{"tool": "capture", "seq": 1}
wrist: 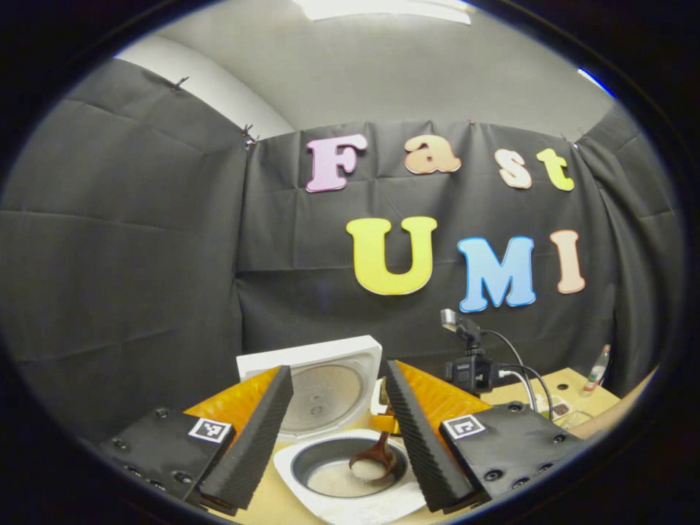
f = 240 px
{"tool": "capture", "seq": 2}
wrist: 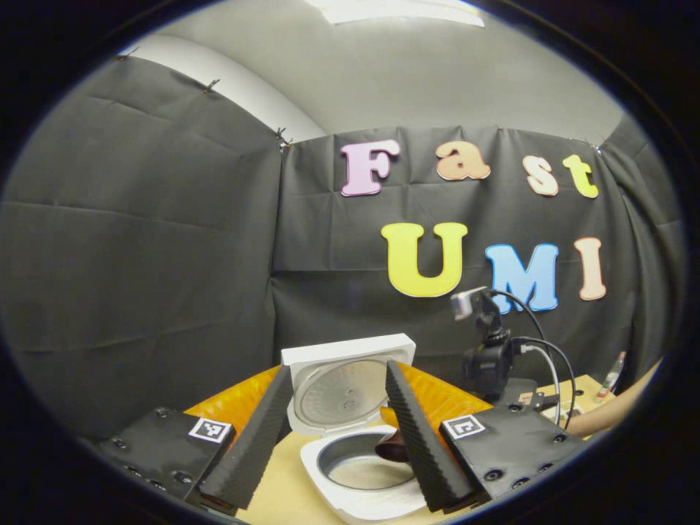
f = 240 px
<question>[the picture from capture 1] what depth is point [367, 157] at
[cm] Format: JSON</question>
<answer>{"estimate_cm": 101.8}</answer>
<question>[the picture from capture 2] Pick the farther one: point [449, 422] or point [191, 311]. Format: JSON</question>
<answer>{"estimate": "point [191, 311]"}</answer>
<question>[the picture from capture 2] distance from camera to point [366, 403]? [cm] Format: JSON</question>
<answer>{"estimate_cm": 42.6}</answer>
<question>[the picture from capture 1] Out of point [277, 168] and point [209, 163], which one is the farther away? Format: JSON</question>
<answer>{"estimate": "point [277, 168]"}</answer>
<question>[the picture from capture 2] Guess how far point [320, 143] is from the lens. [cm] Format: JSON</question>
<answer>{"estimate_cm": 116.7}</answer>
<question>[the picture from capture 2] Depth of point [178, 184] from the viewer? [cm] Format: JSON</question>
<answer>{"estimate_cm": 61.3}</answer>
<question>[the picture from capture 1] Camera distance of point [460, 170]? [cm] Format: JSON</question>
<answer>{"estimate_cm": 91.8}</answer>
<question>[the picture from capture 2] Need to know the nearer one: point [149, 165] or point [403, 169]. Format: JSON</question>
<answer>{"estimate": "point [149, 165]"}</answer>
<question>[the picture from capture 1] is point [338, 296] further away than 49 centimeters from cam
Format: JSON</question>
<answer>{"estimate": true}</answer>
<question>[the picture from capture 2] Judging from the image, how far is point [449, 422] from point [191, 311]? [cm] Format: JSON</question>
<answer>{"estimate_cm": 83.4}</answer>
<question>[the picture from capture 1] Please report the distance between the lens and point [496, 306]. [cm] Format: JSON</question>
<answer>{"estimate_cm": 80.7}</answer>
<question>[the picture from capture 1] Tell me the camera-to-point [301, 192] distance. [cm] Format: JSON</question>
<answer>{"estimate_cm": 104.7}</answer>
